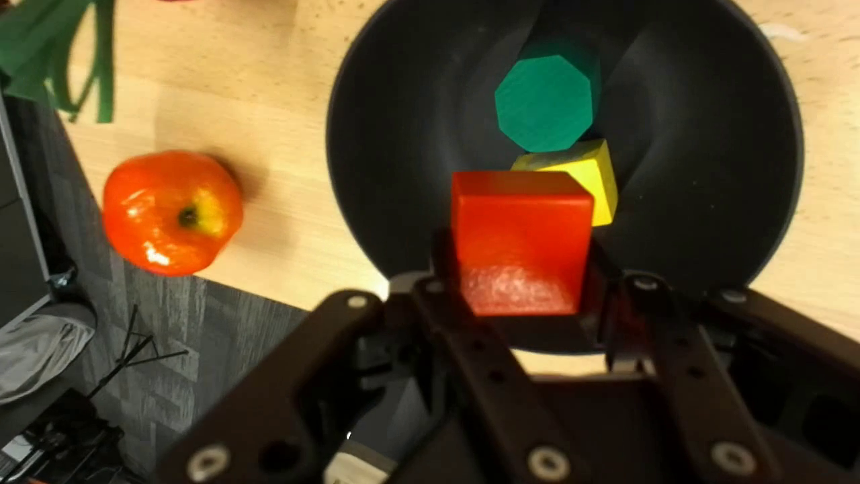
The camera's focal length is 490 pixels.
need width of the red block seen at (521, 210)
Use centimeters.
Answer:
4.0 cm.
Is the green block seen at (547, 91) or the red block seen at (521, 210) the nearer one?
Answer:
The red block.
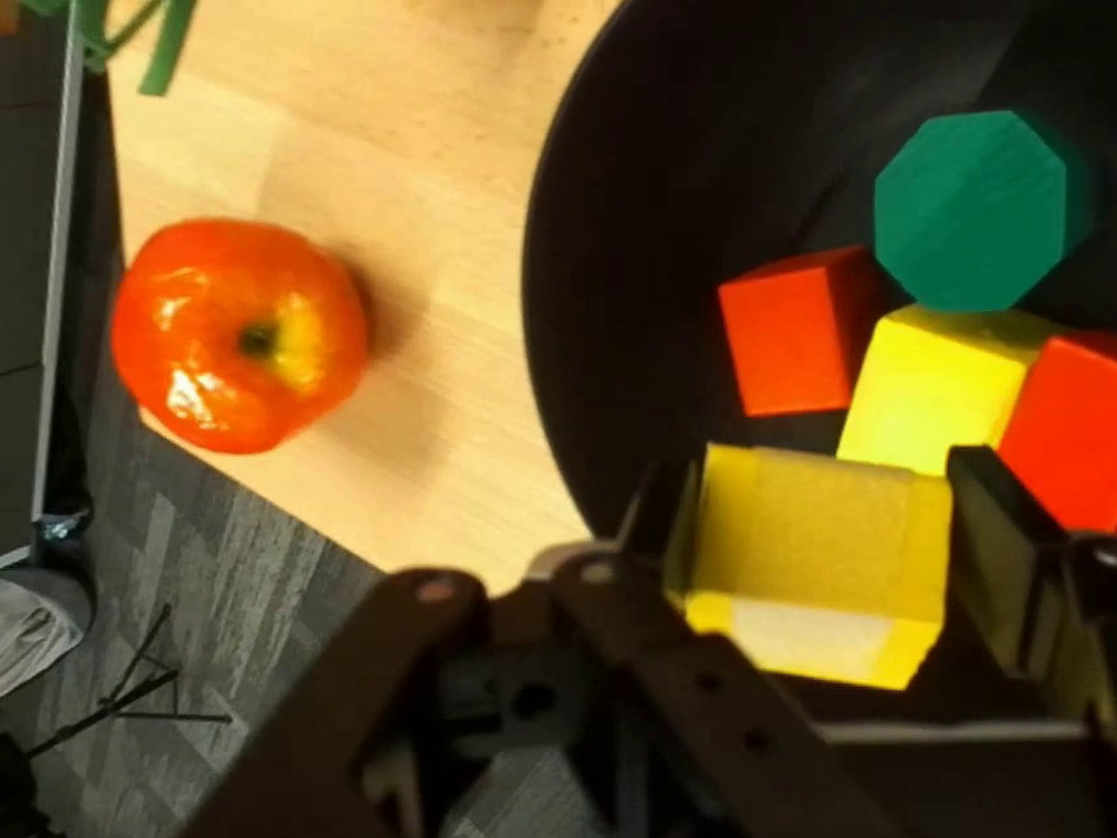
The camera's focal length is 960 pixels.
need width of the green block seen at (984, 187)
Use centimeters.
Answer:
3.8 cm.
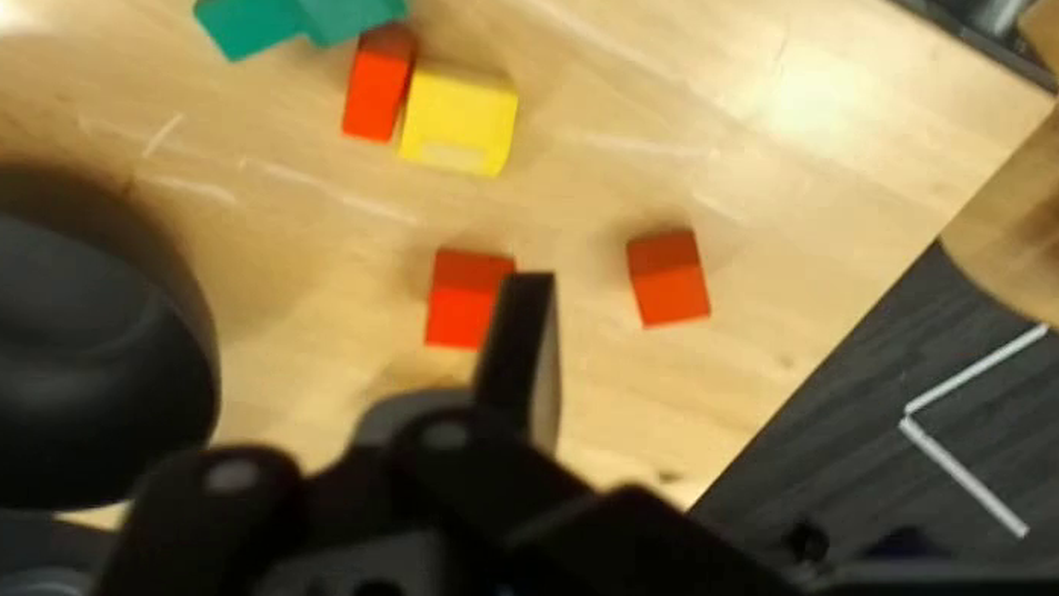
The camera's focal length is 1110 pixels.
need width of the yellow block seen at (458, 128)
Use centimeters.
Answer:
4.1 cm.
